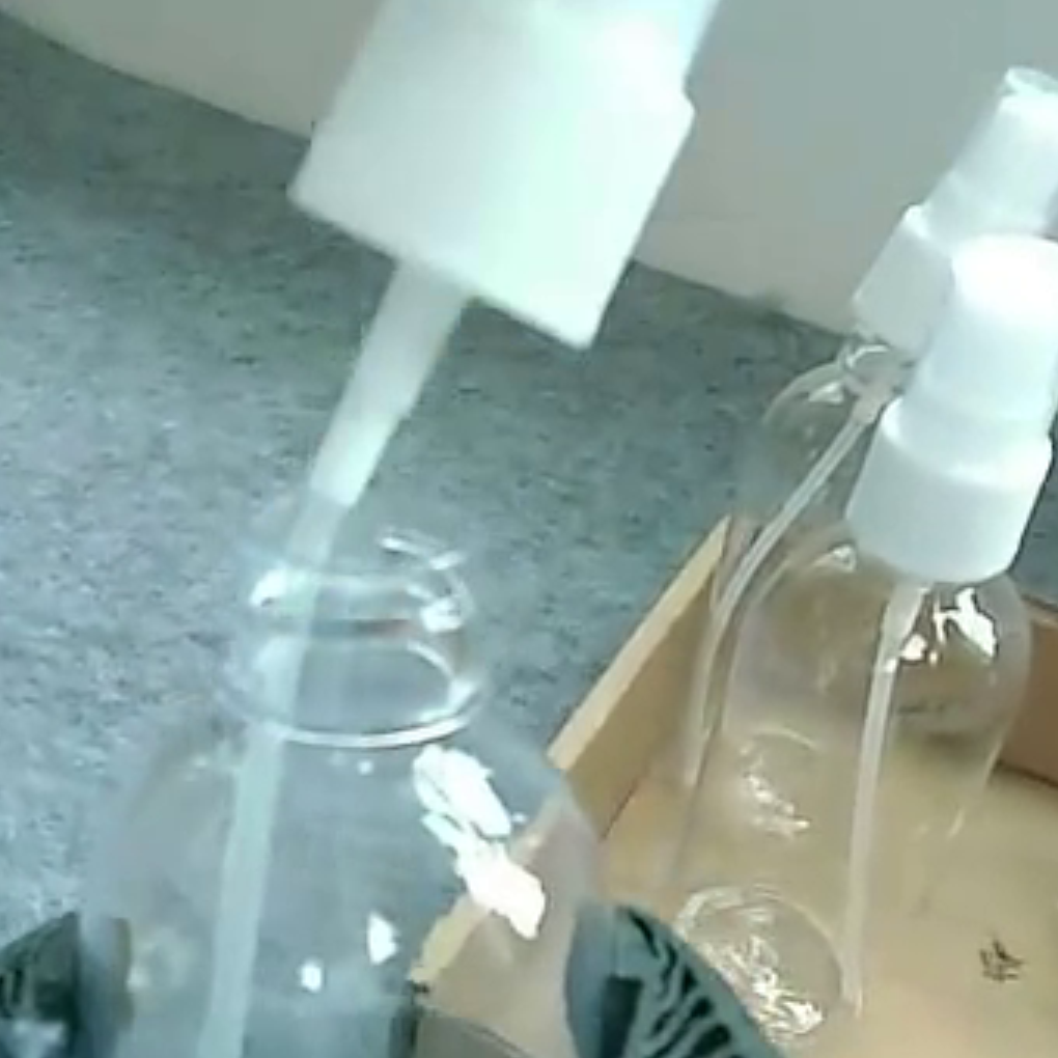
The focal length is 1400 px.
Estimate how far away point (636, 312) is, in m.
0.47
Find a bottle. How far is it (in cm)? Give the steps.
Pixel: (440, 966)
Endpoints: (86, 949), (563, 994)
Span in the image = √((563 − 86)² + (994 − 949)²) = 479 px
Physical span ≈ 4.1 cm
Depth = focal length × physical span / span in the image = 1400 × 4.1 / 479 = 12.0 cm
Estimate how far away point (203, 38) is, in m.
0.59
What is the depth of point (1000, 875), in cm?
28.3
